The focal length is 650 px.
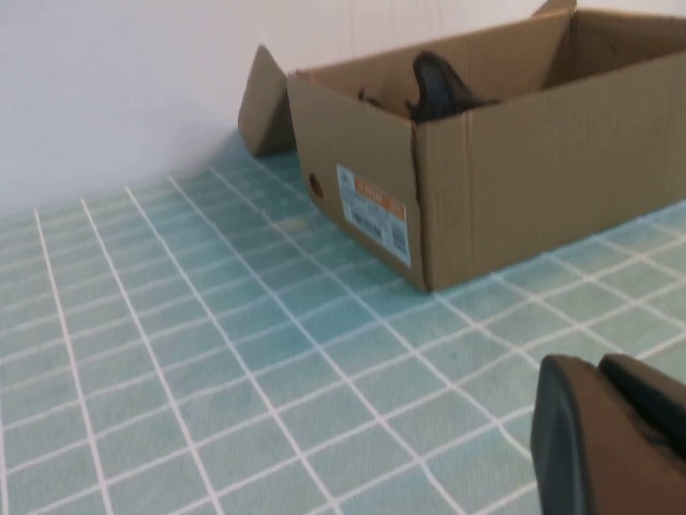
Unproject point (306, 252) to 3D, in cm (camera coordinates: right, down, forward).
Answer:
(-2.7, -1.1, 53.3)

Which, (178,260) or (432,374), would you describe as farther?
(178,260)

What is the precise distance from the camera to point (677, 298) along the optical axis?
40.8 centimetres

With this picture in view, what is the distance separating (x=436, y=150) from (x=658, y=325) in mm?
168

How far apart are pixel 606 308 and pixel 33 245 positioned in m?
0.511

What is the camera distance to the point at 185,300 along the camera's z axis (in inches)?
19.37

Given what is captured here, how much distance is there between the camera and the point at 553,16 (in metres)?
0.660

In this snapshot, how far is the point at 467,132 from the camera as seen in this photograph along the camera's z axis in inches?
15.95

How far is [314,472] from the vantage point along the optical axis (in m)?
0.324

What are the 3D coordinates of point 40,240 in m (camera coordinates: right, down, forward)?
(-0.290, -0.024, 0.634)

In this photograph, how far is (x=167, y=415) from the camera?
378 mm

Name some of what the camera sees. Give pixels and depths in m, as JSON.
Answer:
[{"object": "printed label", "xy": [373, 212], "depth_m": 0.478}, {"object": "shoe", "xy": [445, 91], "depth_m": 0.558}]

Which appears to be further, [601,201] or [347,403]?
[601,201]

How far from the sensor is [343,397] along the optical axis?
1.213ft

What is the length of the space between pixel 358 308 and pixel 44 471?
0.701 feet

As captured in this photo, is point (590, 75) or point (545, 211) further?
point (590, 75)

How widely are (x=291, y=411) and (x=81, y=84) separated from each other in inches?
18.01

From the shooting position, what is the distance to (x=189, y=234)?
1.962ft
